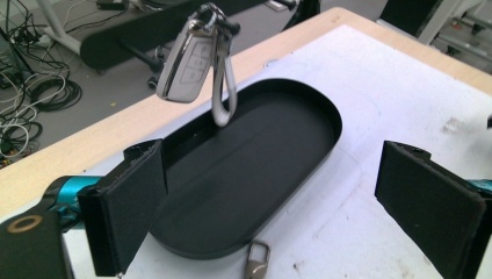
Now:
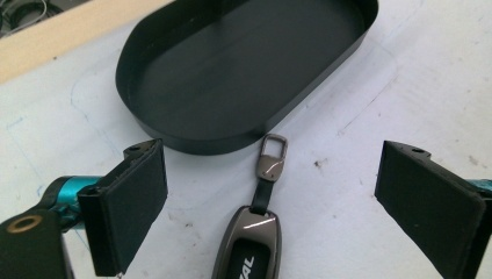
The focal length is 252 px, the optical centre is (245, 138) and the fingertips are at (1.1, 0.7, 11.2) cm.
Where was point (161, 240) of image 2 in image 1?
out of view
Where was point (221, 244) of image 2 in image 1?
out of view
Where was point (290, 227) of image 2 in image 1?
out of view
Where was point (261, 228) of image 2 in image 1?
out of view
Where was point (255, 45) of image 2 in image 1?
[246, 156]
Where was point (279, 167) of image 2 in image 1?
[262, 271]
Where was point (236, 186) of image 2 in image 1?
out of view
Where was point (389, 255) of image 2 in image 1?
out of view
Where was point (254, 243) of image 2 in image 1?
out of view
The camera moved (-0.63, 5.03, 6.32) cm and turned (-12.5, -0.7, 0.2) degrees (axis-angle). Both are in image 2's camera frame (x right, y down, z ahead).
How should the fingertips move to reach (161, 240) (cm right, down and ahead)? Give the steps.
Same point in image 1: out of view, so can't triangulate
Estimated depth ≈ 17.8 cm
Right of the camera = (x − centre x) × depth ÷ focal length = (161 − 245) × 17.8 ÷ 252 = -5.9 cm
Down from the camera = (y − centre y) × depth ÷ focal length = (240 − 138) × 17.8 ÷ 252 = 7.2 cm
Offset = (right, down, depth) − fingertips = (-5.9, 7.2, 17.8) − (1.1, 0.7, 11.2) = (-7.0, 6.5, 6.6) cm
Between the fingers? no
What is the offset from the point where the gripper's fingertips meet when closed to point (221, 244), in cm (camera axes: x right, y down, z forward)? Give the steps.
Same point in image 1: out of view, so can't triangulate
Estimated depth ≈ 17.0 cm
Right of the camera = (x − centre x) × depth ÷ focal length = (221 − 245) × 17.0 ÷ 252 = -1.6 cm
Down from the camera = (y − centre y) × depth ÷ focal length = (244 − 138) × 17.0 ÷ 252 = 7.2 cm
Offset = (right, down, depth) − fingertips = (-1.6, 7.2, 17.0) − (1.1, 0.7, 11.2) = (-2.7, 6.5, 5.8) cm
Between the fingers? no
